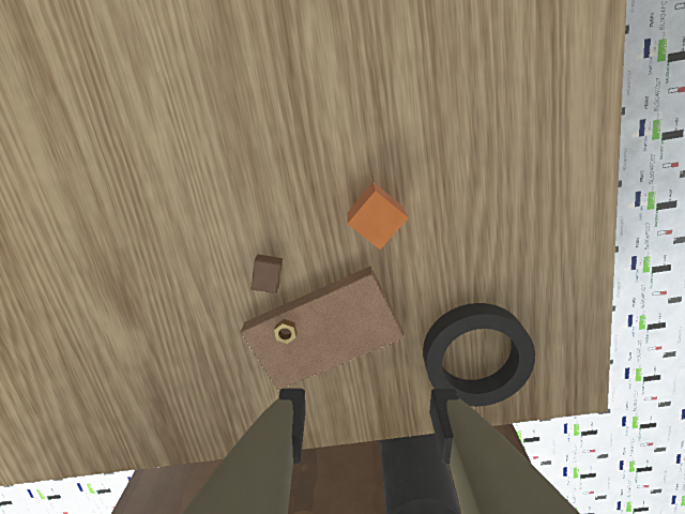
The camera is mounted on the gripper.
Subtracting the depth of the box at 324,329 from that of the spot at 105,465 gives 9.3 centimetres.
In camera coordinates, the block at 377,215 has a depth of 39.1 centimetres.
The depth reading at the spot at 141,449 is 53.3 centimetres.
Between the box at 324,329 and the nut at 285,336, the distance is 3.9 centimetres.
